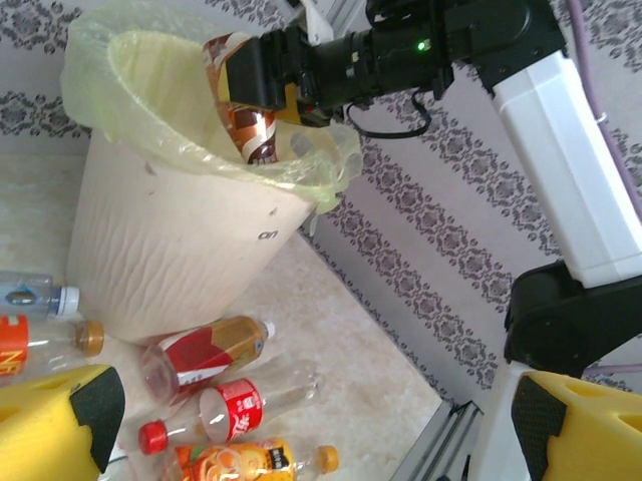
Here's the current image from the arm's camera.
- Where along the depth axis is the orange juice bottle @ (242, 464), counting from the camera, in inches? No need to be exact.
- 16 inches
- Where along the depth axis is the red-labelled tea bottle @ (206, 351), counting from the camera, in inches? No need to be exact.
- 18 inches
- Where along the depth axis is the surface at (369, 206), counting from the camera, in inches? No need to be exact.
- 33 inches
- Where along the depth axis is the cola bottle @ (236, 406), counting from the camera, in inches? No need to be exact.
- 17 inches
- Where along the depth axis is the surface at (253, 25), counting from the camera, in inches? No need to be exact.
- 28 inches
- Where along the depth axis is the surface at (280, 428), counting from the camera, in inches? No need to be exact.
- 20 inches
